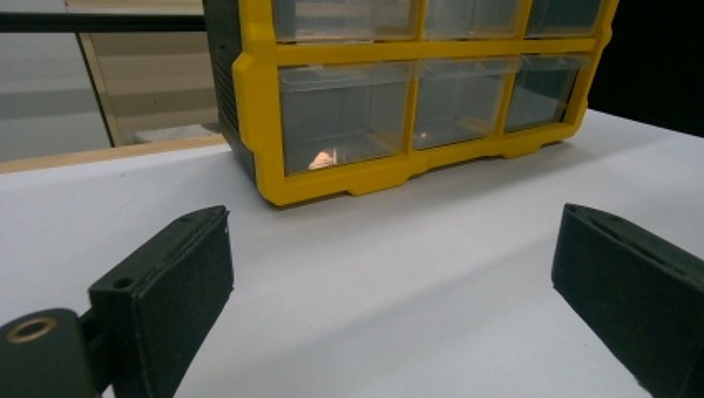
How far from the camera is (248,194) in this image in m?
0.303

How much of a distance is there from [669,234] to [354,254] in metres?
0.242

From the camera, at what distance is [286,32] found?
0.231m

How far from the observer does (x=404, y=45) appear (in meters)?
0.273

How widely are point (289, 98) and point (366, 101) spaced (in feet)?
0.211

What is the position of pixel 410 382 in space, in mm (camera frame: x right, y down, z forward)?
(27, 82, 160)

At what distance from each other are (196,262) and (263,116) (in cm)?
17.3

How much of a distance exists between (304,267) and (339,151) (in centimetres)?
10.9

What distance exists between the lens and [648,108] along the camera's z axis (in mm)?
824

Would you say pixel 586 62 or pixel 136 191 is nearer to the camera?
pixel 136 191

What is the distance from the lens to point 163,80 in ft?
4.035

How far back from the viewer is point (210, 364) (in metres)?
0.164

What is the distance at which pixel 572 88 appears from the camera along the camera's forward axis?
41.6cm

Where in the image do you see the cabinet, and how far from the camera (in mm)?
(415, 166), 328 mm

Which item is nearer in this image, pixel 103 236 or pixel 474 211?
pixel 103 236

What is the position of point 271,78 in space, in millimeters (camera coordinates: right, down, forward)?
(-51, -76, 228)

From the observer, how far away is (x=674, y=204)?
1.024 ft

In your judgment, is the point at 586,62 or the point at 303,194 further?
the point at 586,62
